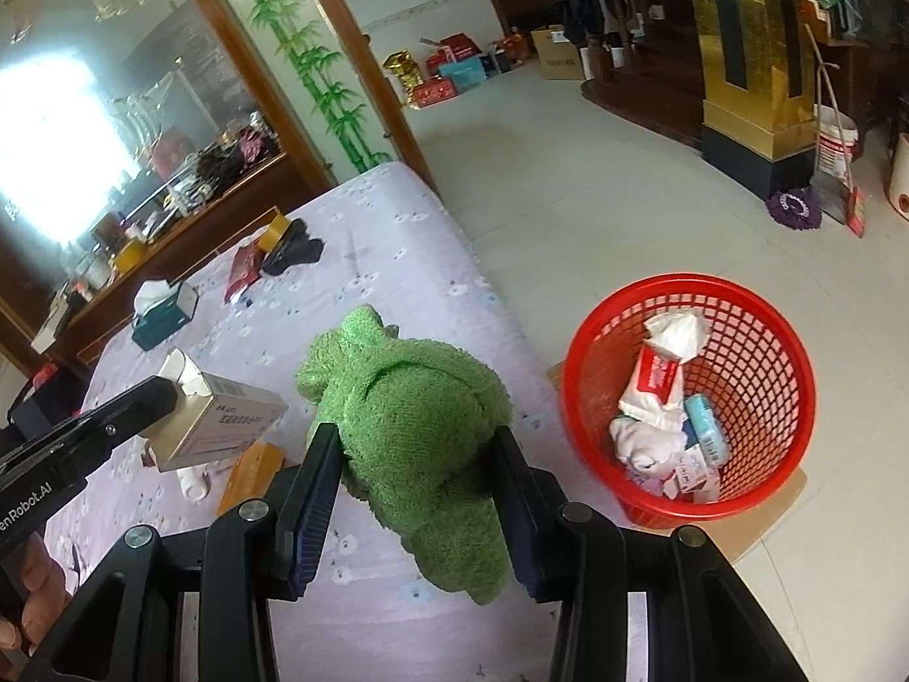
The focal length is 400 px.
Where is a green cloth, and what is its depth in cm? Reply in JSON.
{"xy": [416, 410], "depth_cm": 10.1}
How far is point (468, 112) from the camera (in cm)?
302.0
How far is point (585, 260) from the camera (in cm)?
144.0
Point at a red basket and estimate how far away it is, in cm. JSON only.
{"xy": [753, 369], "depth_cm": 26.3}
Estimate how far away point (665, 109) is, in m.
1.768
